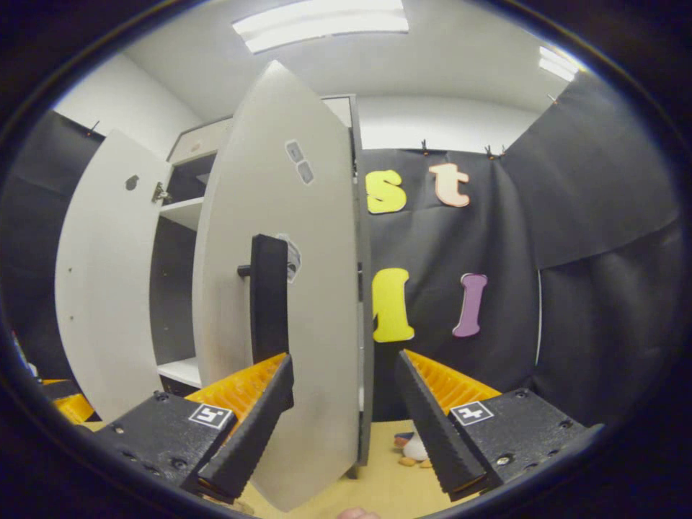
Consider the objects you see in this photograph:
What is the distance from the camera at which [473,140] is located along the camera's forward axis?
3.170 feet

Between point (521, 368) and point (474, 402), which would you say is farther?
point (521, 368)

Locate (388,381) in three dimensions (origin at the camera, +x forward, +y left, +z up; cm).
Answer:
(78.6, -17.1, -54.6)

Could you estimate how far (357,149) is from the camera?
38.0 centimetres

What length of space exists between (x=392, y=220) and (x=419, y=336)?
1.701 ft

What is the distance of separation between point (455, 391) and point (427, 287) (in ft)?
2.511

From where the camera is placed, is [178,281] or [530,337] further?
[530,337]

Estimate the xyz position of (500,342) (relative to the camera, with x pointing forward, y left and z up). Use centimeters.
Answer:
(75.8, -65.7, -38.7)

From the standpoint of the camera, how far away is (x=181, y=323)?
19.65 inches

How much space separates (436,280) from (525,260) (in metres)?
0.443

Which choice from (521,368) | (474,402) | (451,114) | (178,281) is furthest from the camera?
(451,114)

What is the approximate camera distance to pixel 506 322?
0.763 metres

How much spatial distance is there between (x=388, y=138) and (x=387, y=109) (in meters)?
0.312

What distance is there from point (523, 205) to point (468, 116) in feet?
2.472

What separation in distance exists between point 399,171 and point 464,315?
750 mm

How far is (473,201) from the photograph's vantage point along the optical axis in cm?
86.9

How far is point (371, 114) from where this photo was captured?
1.094m

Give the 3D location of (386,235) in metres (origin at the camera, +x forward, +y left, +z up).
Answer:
(0.866, -0.155, 0.104)

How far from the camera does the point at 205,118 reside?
54.11 inches

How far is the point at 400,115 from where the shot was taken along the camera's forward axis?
1.064 meters

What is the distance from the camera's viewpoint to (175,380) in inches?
15.87

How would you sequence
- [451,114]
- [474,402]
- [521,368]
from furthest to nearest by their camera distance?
[451,114]
[521,368]
[474,402]
